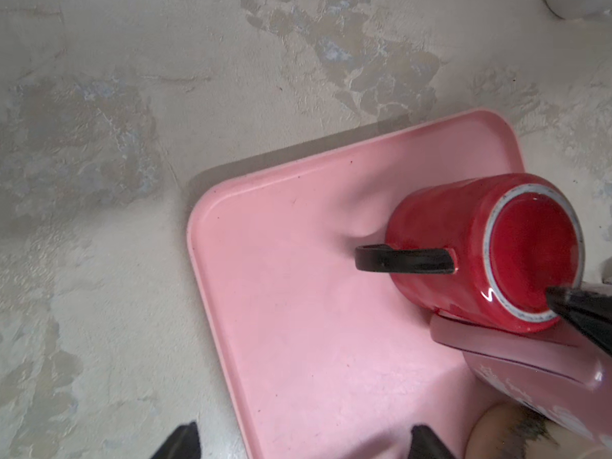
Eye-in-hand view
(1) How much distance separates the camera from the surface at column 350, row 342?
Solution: 10 in
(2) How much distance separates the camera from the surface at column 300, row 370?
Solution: 9 in
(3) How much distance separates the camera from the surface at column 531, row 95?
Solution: 12 in
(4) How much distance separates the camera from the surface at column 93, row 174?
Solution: 8 in
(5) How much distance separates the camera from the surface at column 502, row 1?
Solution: 12 in
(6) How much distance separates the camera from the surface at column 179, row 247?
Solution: 9 in
